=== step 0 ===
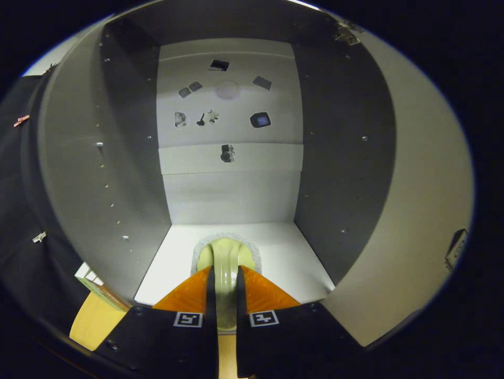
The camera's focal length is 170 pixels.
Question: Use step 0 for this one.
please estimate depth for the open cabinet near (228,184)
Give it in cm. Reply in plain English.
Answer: Roughly 42.2 centimeters.

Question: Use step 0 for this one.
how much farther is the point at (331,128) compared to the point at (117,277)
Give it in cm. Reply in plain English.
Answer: By about 11.1 centimeters.

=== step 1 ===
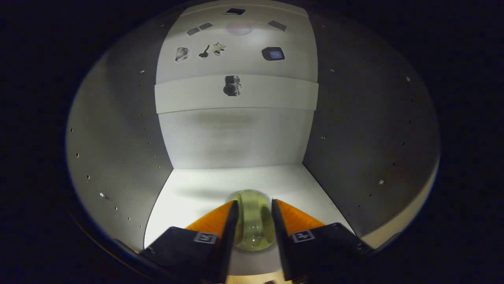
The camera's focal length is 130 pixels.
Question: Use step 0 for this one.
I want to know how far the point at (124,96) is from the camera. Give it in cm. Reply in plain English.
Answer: The camera is 19.2 centimeters from the point at (124,96).

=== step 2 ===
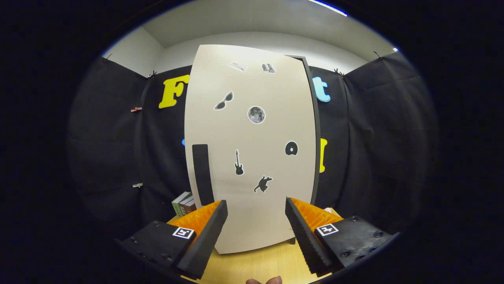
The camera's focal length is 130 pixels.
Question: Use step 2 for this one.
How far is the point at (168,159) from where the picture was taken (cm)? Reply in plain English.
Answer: It's about 61.7 centimeters away.

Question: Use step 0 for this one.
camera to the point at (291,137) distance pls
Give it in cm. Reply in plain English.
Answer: Somewhere near 40.1 centimeters.

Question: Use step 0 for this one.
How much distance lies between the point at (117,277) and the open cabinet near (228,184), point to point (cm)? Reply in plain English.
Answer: approx 33.4 centimeters

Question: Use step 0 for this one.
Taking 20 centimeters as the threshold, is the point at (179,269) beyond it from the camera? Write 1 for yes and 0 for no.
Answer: 1

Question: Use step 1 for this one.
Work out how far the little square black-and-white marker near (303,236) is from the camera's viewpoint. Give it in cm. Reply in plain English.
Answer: The little square black-and-white marker near (303,236) sits about 6.1 centimeters away.

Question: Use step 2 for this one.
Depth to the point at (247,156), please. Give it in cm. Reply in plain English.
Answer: Depth: 25.3 centimeters.

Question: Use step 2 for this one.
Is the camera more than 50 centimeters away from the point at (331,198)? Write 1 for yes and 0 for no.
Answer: 1

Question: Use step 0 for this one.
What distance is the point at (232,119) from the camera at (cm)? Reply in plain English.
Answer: Roughly 37.2 centimeters from the viewpoint.

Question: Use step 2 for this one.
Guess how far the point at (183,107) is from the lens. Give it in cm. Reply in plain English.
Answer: 63.0 centimeters from the camera.

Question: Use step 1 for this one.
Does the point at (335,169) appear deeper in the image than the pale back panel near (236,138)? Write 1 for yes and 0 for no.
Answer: 0

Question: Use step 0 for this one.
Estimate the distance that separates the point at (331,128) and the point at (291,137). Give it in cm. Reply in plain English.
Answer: I get 14.0 centimeters.

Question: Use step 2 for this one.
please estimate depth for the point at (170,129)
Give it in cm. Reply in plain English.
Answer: Looks like 62.4 centimeters.

